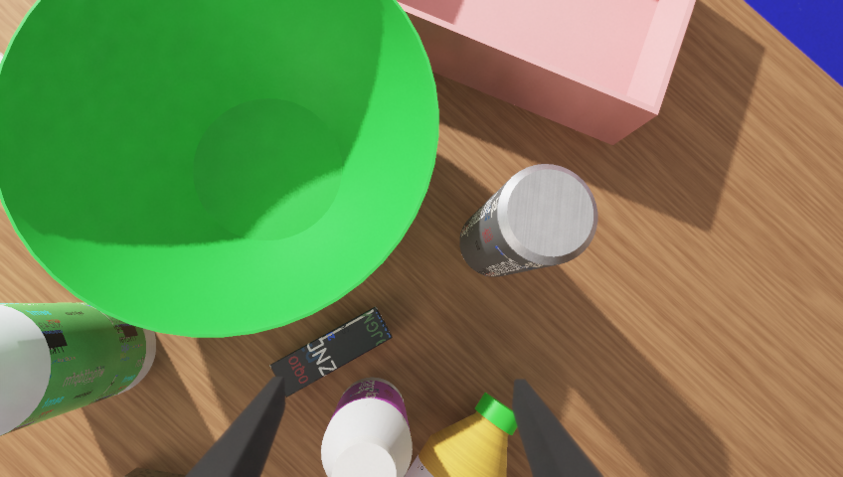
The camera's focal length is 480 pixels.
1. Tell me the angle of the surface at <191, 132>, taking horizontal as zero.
roughly 44 degrees
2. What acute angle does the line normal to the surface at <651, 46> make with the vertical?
roughly 90 degrees
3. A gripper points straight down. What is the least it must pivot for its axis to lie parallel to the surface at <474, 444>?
roughly 52 degrees
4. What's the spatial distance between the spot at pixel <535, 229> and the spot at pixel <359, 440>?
roughly 0.134 meters
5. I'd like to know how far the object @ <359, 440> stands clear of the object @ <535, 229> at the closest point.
roughly 0.104 meters
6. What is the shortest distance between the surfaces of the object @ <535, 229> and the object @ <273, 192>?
roughly 0.036 meters
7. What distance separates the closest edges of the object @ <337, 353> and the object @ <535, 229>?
roughly 0.075 meters
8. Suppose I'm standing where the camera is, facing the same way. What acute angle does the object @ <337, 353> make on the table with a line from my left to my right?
roughly 29 degrees
